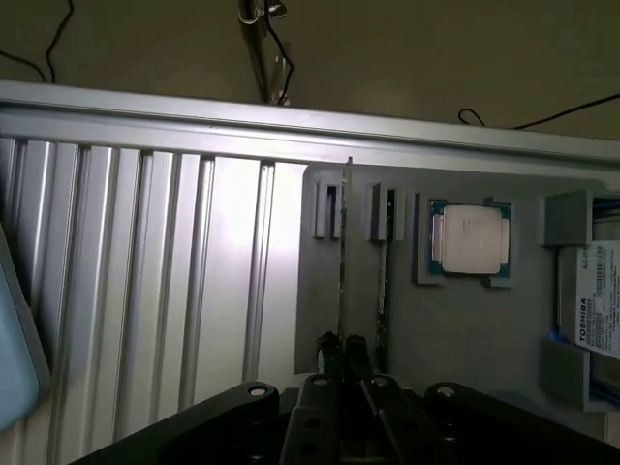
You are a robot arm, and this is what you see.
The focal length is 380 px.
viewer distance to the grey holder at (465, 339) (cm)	24.5
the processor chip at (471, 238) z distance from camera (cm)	23.5
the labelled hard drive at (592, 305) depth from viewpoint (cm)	21.3
